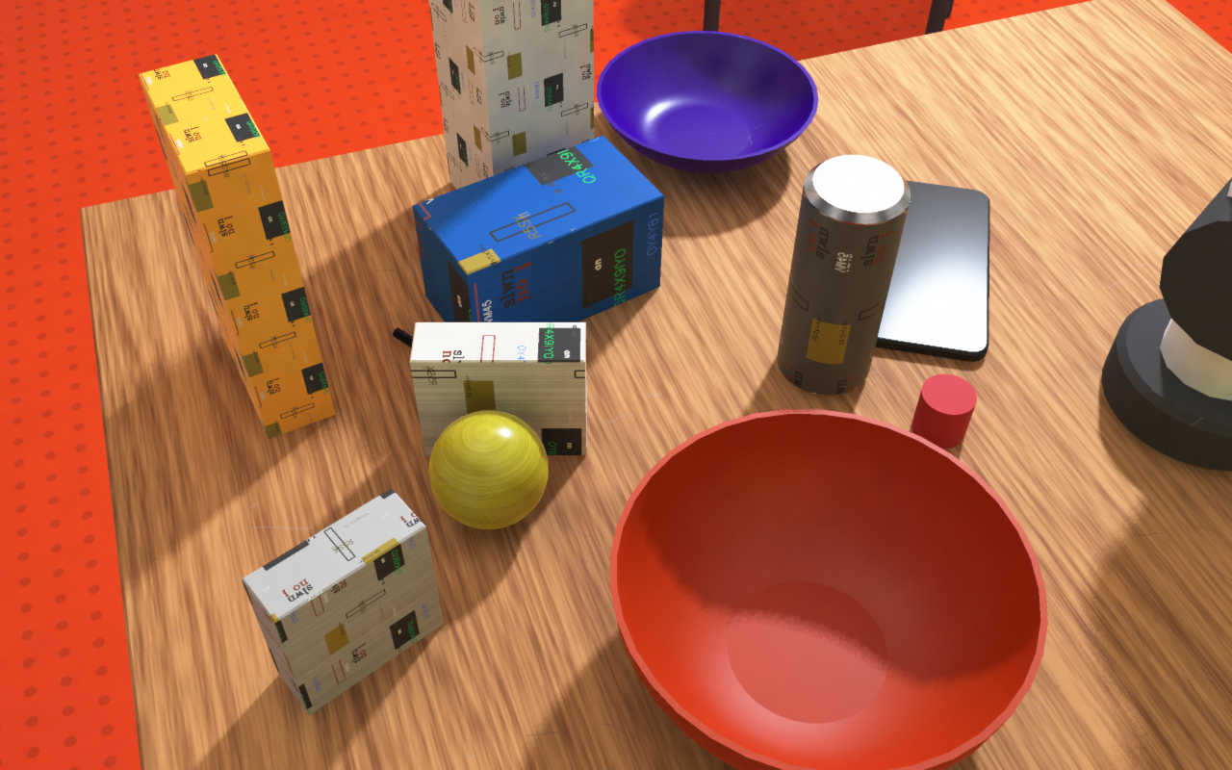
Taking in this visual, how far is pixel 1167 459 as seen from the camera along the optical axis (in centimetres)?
66.7

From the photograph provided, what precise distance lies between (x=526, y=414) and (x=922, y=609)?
220 millimetres

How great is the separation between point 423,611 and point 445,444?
82mm

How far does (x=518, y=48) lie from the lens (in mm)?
690

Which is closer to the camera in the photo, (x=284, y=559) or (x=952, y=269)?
(x=284, y=559)

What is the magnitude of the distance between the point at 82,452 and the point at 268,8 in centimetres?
112.5

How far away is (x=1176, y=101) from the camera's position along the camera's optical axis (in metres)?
0.89

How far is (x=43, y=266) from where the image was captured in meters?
1.92

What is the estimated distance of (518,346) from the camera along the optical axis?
61.5cm

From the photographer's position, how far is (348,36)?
235.8 centimetres

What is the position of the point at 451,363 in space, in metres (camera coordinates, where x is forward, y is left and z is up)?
(0.609, 0.081, 0.011)

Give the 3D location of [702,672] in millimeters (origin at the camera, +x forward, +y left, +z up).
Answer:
(570, -40, -133)

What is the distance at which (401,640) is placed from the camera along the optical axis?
576mm

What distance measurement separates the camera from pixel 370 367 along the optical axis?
707 mm

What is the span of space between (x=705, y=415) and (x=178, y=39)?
1997 mm

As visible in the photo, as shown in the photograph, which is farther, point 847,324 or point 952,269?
point 952,269

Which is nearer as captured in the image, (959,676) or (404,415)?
(959,676)

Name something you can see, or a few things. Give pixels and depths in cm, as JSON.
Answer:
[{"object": "box", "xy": [503, 377], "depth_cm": 61.7}]
